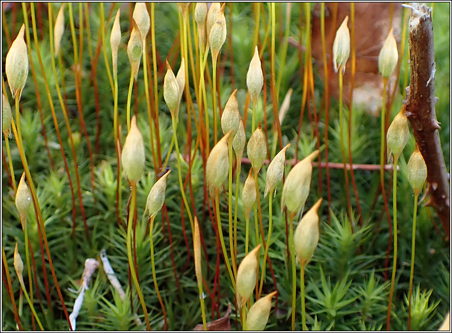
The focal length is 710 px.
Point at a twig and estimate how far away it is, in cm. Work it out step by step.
Location: (115, 280)
Edge pixels: (100, 251), (139, 325)
Size in pixels = sqrt((139 - 100)^2 + (325 - 251)^2) = 84 px
Real size ≈ 1.1 cm
Distance from the camera = focal length * real size / size in pixels = 710 * 1.1 / 84 = 9.3 cm
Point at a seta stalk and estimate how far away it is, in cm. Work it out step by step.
Location: (66, 119)
Edge pixels: (48, 6), (87, 236)
Size in pixels = sqrt((87 - 48)^2 + (236 - 6)^2) = 233 px
Real size ≈ 3.0 cm
Distance from the camera = focal length * real size / size in pixels = 710 * 3.0 / 233 = 9.1 cm
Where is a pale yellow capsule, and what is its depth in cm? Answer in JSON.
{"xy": [17, 64], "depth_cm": 7.2}
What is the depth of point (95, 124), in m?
0.111
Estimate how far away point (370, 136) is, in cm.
10.9
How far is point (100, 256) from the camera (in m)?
0.094
